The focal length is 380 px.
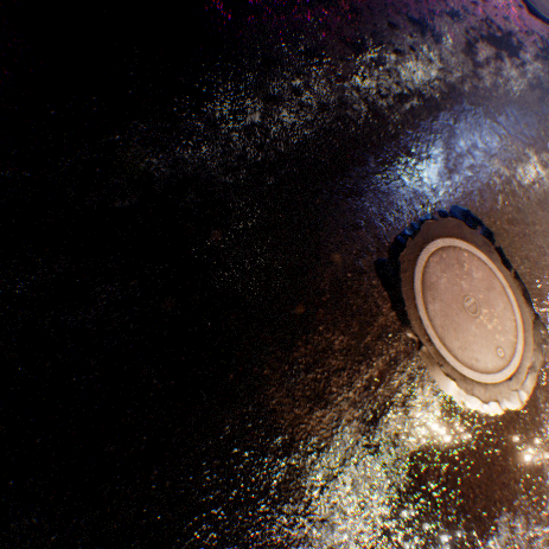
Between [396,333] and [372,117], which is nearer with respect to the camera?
[396,333]

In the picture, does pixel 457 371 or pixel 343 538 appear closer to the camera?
pixel 343 538

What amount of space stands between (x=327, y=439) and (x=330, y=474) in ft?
0.51

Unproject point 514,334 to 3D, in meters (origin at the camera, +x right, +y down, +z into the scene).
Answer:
(1.74, 0.44, 2.81)

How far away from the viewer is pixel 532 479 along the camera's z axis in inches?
94.0

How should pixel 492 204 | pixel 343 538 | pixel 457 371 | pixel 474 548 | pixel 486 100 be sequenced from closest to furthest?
1. pixel 343 538
2. pixel 474 548
3. pixel 457 371
4. pixel 492 204
5. pixel 486 100

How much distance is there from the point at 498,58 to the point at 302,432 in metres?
4.83

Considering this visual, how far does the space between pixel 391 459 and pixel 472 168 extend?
2.58m

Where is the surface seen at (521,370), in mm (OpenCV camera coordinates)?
(1726, 676, 2703)

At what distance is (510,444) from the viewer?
2409 millimetres

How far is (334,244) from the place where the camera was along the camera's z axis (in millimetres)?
2335

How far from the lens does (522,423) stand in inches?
99.2

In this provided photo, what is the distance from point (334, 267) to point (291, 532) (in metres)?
1.36

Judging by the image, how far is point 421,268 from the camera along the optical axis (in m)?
2.61

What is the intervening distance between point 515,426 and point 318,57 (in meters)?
2.94

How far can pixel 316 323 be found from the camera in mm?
2073

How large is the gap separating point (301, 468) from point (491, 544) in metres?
1.24

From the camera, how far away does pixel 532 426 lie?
8.39ft

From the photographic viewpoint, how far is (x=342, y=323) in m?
2.15

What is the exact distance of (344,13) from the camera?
3315mm

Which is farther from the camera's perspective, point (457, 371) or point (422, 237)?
point (422, 237)

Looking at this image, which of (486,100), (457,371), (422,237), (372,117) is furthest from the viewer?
(486,100)

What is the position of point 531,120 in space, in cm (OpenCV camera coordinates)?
(282, -169, 426)
